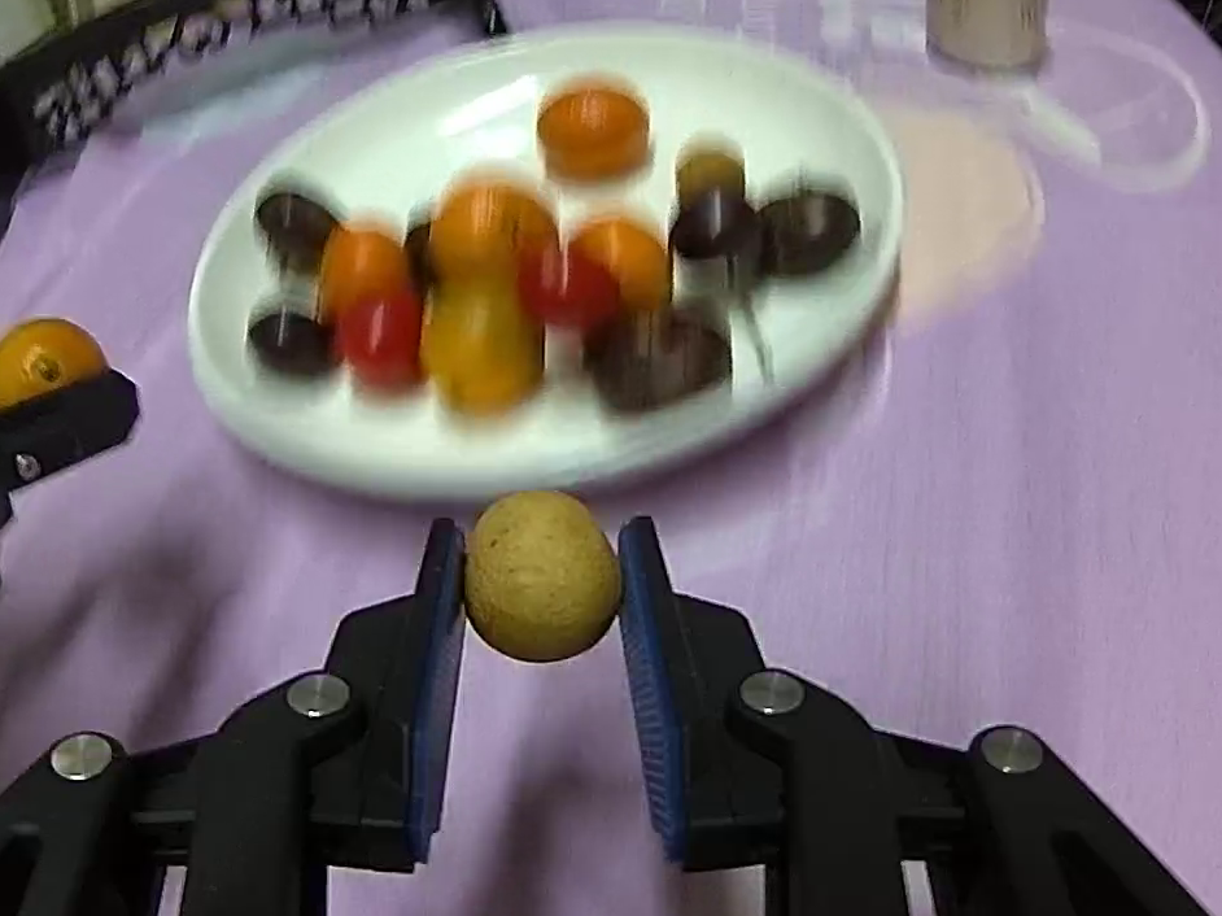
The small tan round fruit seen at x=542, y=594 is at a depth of 10.7 cm.
